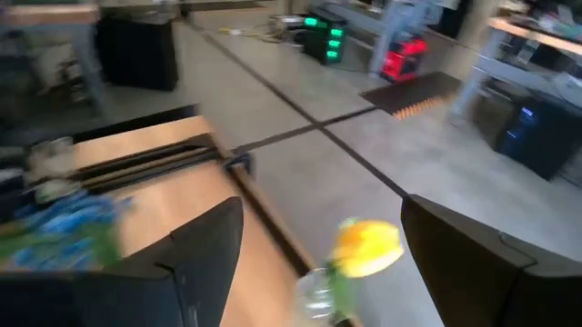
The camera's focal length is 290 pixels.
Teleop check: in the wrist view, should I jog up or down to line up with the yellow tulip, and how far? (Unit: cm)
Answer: 5.7 centimetres down
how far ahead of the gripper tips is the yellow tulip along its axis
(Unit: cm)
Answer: roughly 5.2 centimetres
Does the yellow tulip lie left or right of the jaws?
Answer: right
